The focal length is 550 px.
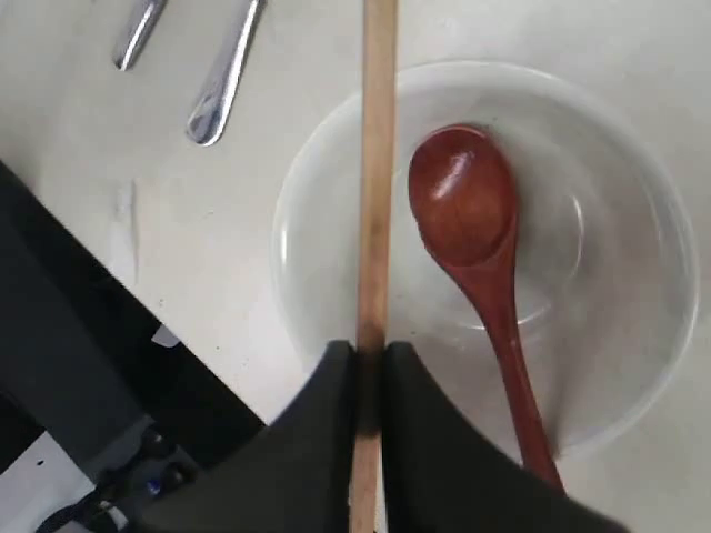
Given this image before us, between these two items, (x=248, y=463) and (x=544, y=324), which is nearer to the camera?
(x=248, y=463)

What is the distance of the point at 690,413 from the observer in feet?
0.662

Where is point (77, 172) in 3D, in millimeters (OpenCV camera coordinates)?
(-149, -39, 298)

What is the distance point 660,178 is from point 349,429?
110mm

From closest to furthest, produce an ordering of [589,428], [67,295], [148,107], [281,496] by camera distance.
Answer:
[281,496], [589,428], [148,107], [67,295]

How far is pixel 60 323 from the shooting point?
35.6 cm

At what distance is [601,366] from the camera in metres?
0.177

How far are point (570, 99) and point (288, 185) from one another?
0.297ft

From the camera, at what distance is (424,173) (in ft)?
0.654

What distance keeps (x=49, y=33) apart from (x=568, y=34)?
25.1 cm

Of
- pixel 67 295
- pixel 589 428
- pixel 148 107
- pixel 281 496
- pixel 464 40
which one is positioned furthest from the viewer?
pixel 67 295

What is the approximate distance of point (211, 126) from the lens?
254 millimetres

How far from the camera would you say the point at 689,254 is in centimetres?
14.7

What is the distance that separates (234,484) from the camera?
63mm

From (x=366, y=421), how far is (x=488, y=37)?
0.503 ft

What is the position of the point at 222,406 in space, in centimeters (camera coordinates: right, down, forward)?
(-11.2, 13.8, 46.7)

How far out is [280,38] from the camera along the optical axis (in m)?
0.233

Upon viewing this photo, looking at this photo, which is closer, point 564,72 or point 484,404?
point 564,72

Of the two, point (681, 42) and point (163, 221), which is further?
point (163, 221)

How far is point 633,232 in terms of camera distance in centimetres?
17.4

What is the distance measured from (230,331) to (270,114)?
0.367 ft

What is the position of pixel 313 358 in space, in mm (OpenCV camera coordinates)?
(-14, 40, 194)

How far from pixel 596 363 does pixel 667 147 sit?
76 millimetres
